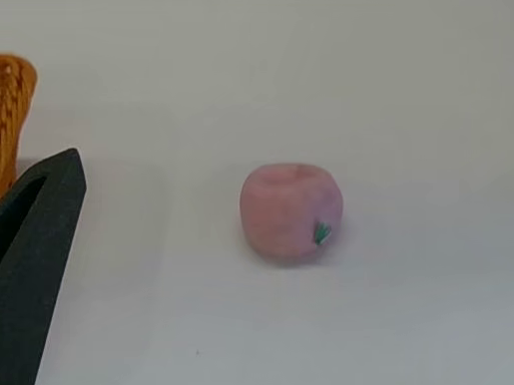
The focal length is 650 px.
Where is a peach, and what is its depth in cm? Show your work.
Pixel: (291, 197)
Opposite edges: (241, 212), (341, 212)
Size in pixels = 341 − 241 = 100 px
Actual size ≈ 6.0 cm
Depth = focal length × actual size / size in pixels = 650 × 6.0 / 100 = 39.0 cm
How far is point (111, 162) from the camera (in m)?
0.477
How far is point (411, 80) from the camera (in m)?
0.542
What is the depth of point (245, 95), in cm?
53.3
